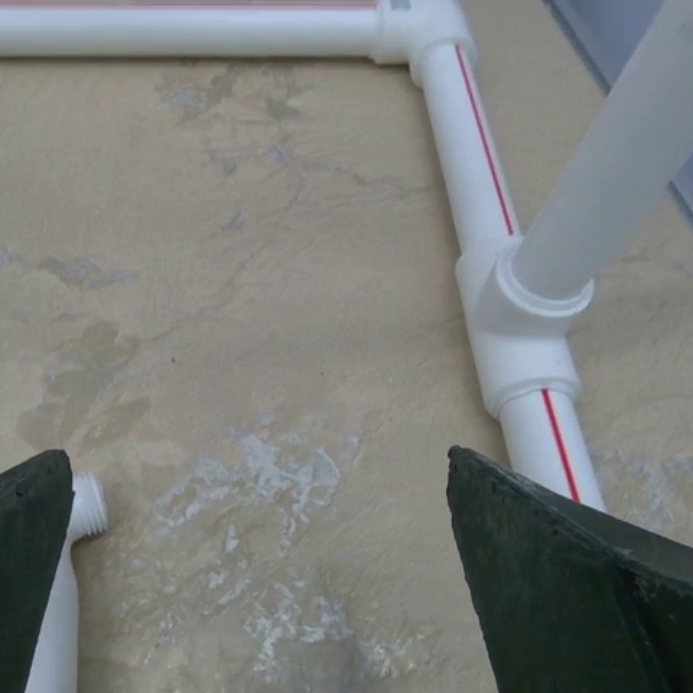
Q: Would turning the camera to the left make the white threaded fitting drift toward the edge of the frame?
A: no
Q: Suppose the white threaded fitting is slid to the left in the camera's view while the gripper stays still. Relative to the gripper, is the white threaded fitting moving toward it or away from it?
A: away from it
